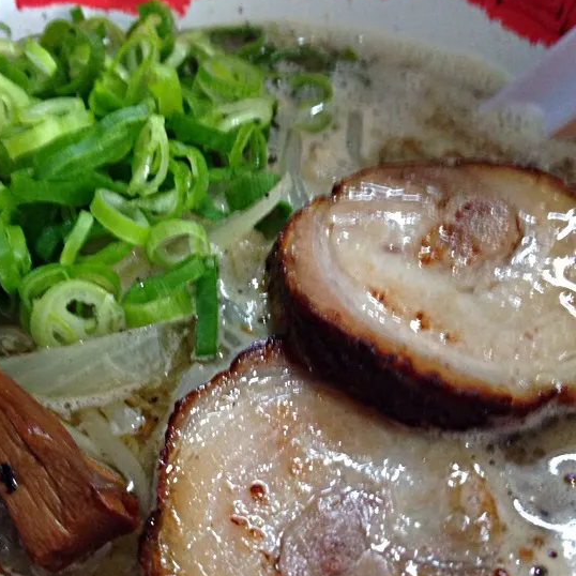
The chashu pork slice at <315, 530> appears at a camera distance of 0.213 m.
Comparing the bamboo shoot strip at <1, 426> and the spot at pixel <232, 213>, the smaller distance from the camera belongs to the bamboo shoot strip at <1, 426>.
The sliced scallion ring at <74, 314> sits 0.234 m from the camera.
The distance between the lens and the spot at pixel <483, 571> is 0.208 m.
